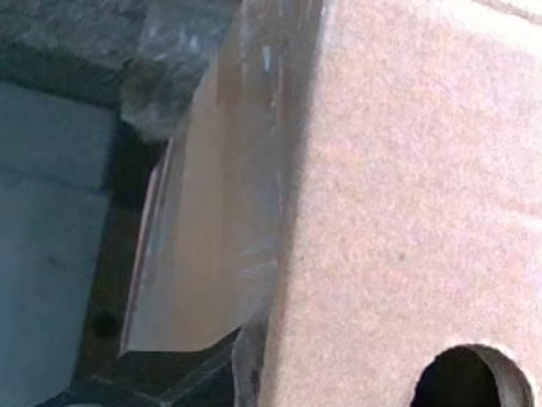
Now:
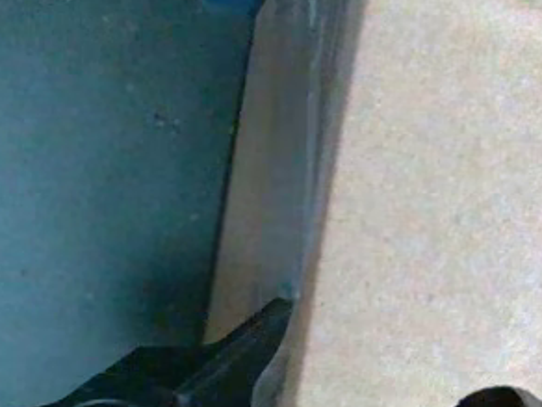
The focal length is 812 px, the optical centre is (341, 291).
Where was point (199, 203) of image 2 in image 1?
[75, 310]
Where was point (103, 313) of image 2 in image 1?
[14, 374]
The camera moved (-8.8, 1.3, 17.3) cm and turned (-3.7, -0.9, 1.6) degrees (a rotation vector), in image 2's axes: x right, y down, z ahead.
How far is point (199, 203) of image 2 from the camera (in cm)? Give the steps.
In image 1: (75, 310)
Lens distortion: small
Without the rotation = (75, 310) rotated by (3.7, 0.9, -1.6) degrees = (89, 265)
Disparity in x = 89 - 199 = -110 px
Pixels from centre = 89 - 341 = -252 px
Depth = (focal length * move right - pixels from centre * move ahead) / disparity = (812 * (-8.8) - (-252) * 17.3) / (-110) = (-7145.6 - (-4359.6)) / (-110) = -2786 / (-110) = 25.3 cm
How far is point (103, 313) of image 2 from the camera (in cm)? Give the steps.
In image 1: (14, 374)
Lens distortion: small
Without the rotation = (14, 374) rotated by (3.7, 0.9, -1.6) degrees = (32, 330)
Disparity in x = 32 - 103 = -71 px
Pixels from centre = 32 - 341 = -309 px
Depth = (focal length * move right - pixels from centre * move ahead) / disparity = (812 * (-8.8) - (-309) * 17.3) / (-71) = (-7145.6 - (-5345.7)) / (-71) = -1799.9 / (-71) = 25.4 cm
